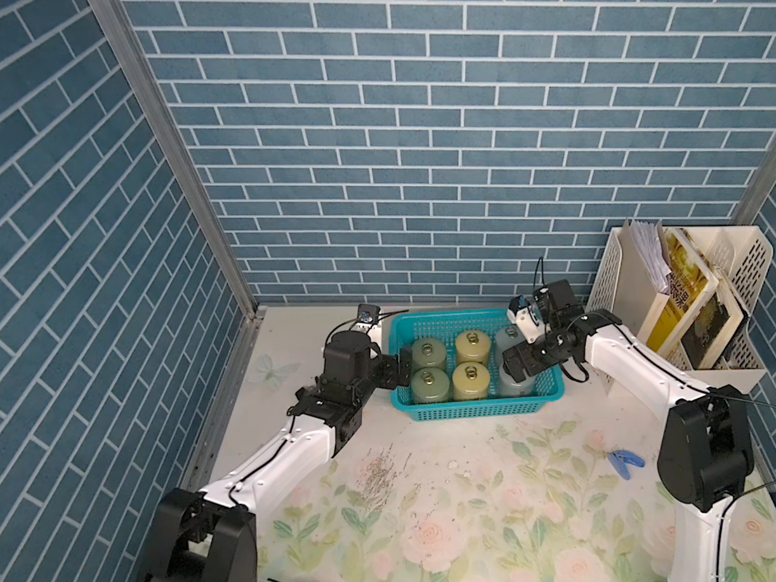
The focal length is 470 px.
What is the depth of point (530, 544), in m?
0.852
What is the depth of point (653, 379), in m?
0.592
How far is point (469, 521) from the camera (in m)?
0.879
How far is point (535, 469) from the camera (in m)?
0.946
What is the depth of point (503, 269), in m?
1.186
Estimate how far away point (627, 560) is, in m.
0.835
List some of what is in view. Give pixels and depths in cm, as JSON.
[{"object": "dark cover book", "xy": [719, 315], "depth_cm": 95.4}]
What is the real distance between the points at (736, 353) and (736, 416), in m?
0.647
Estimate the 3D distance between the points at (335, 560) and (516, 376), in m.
0.466
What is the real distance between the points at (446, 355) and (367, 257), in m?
0.338
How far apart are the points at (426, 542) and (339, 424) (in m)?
0.357
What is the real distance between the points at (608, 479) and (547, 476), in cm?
12.3
